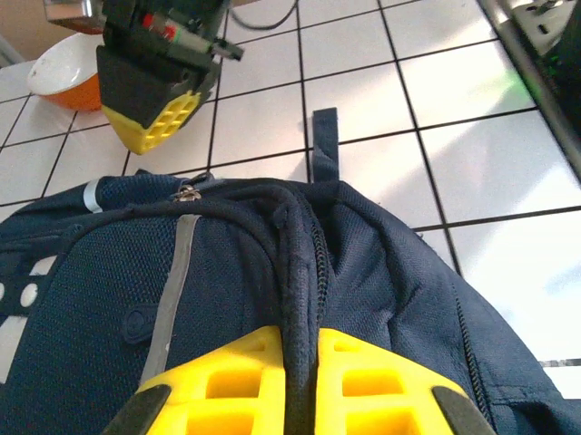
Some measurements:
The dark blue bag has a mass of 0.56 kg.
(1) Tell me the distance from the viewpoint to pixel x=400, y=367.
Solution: around 7.1 cm
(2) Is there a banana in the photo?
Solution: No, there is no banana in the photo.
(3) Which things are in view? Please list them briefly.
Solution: A dark blue fabric bag, yellow gripper fingers, an orange and white bowl, and white tiles.
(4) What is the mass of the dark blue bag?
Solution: 0.56 kg.
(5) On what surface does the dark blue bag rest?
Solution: On a white tiled surface.
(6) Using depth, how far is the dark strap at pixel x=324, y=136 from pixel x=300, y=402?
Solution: around 29.6 cm
